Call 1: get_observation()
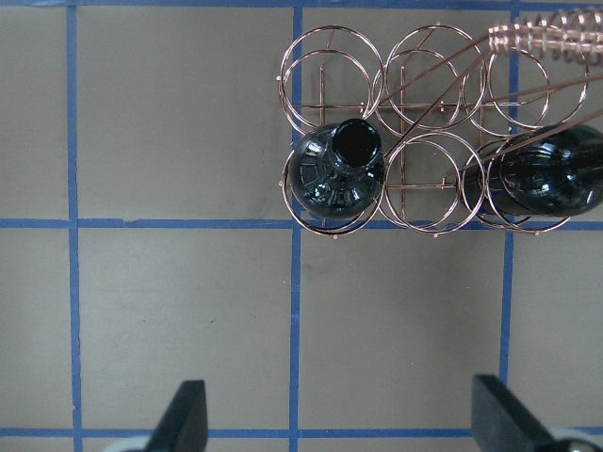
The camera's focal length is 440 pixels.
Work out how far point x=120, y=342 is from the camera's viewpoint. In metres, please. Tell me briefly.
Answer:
Close to 0.49m.
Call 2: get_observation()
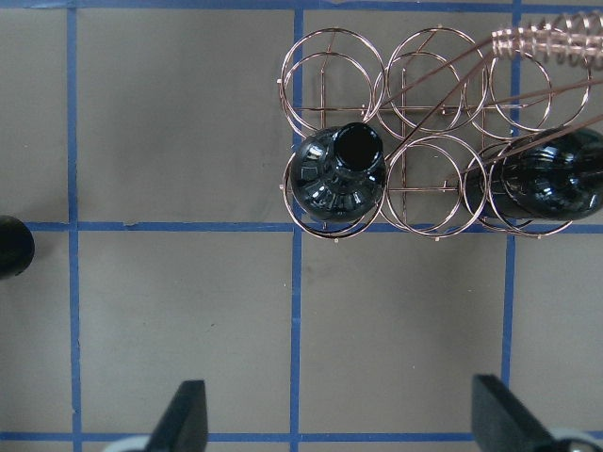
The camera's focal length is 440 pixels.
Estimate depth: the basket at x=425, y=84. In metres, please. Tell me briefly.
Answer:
About 0.47m.
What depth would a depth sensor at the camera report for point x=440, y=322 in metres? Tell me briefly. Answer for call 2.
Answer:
The camera is 0.49m from point x=440, y=322.
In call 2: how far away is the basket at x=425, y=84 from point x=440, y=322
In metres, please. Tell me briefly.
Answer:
About 0.26m, straight-line.
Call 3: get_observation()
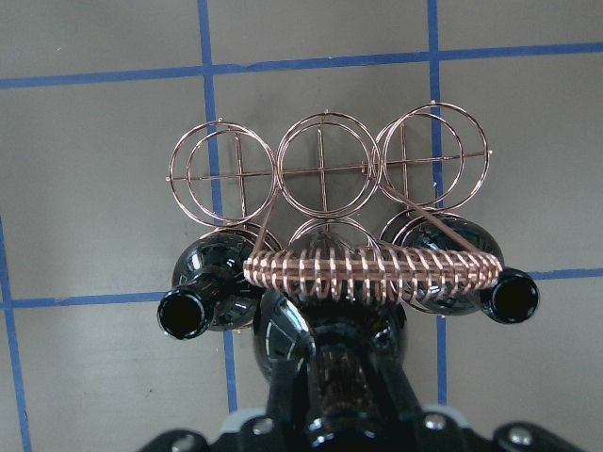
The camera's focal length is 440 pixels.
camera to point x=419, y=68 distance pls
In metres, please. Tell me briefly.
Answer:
Point x=419, y=68 sits about 0.45m away.
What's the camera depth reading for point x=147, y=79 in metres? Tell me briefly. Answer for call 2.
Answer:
Approximately 0.47m.
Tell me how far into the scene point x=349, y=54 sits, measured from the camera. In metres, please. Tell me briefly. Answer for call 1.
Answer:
0.46m.
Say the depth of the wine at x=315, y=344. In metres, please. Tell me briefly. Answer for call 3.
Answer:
Around 0.16m.
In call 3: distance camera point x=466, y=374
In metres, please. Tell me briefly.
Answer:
Around 0.49m.
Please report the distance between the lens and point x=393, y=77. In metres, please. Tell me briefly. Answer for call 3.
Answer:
Approximately 0.46m.
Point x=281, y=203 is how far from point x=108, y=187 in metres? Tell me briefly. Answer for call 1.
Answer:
I'd say 0.19m.
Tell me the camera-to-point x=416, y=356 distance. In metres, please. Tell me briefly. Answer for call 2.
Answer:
Roughly 0.49m.
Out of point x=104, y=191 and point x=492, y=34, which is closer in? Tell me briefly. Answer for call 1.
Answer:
Point x=492, y=34 is closer.
